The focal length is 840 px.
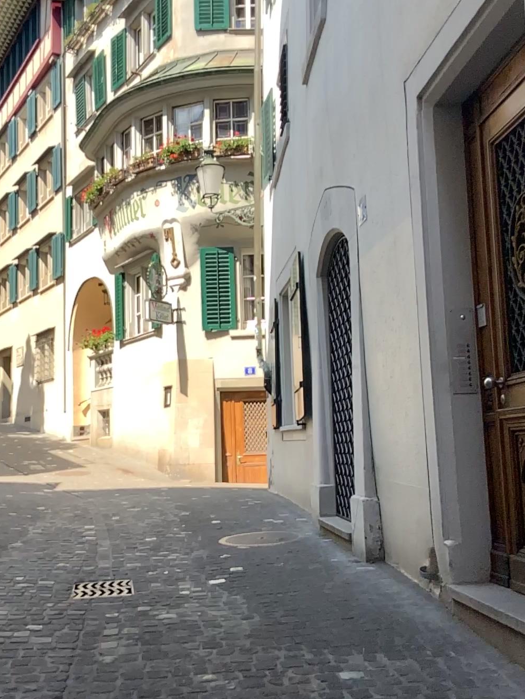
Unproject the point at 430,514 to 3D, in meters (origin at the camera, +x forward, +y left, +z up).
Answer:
(4.67, -0.92, -0.91)

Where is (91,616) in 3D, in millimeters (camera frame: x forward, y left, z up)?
(4454, 920, -1436)

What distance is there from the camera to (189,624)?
4.31 meters

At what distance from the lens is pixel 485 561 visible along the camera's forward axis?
442 centimetres

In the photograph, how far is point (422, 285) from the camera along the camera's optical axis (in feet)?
15.2

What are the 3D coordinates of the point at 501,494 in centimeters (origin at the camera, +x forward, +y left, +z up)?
(418, -117, -71)

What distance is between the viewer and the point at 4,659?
147 inches

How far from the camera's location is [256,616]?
4.42 m

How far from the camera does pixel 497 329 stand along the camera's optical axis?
13.8 feet

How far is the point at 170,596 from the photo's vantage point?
4861 mm

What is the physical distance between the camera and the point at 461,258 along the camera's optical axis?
4.61 metres

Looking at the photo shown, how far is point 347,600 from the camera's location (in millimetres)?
4632
